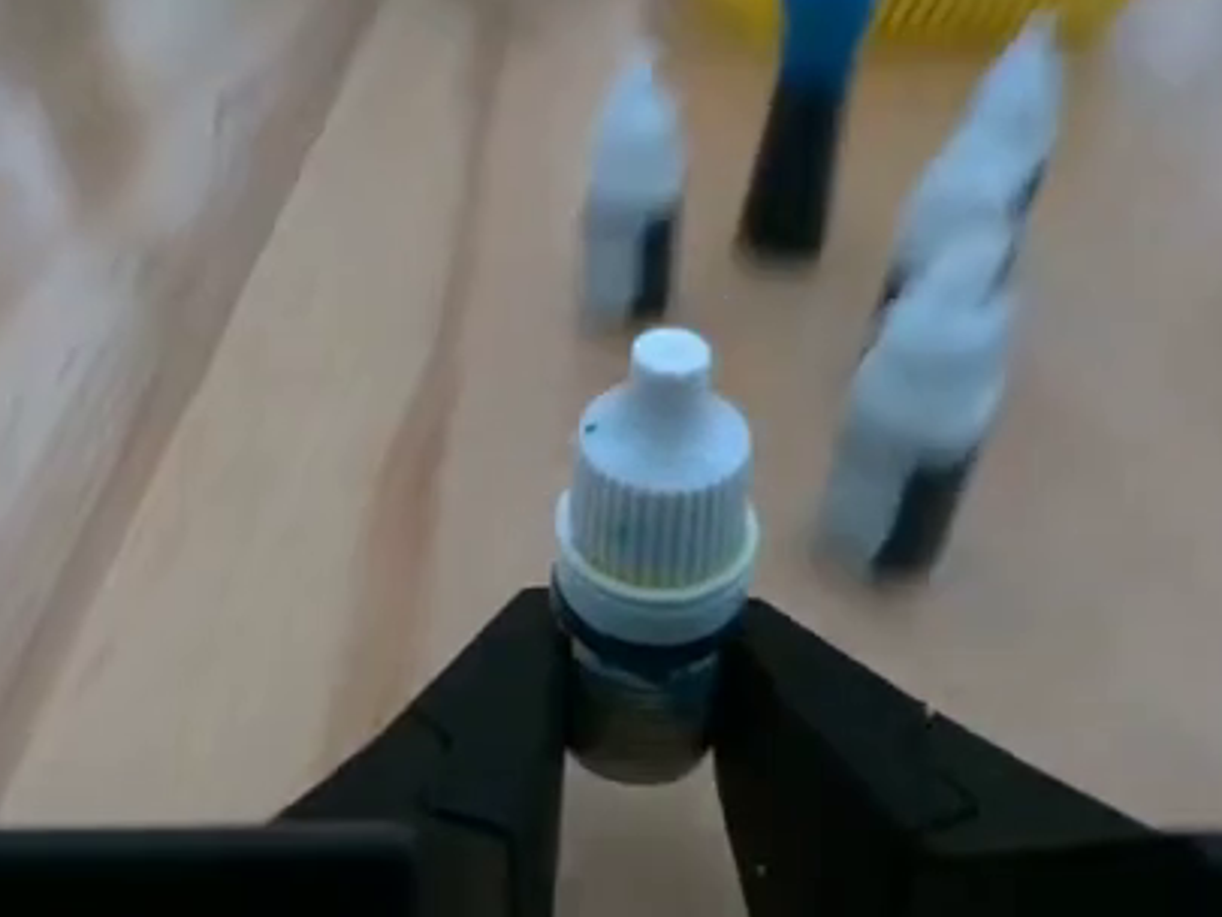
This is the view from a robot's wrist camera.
> Does the small white-capped bottle at x=635, y=194 fail to be farther from the lens than the white cap at x=656, y=505?
a) yes b) no
b) no
> In a camera frame with z pointing forward, is the z-offset from the blue-capped bottle at x=782, y=212 to the white cap at x=656, y=505 positive or negative?
a) positive b) negative
b) negative
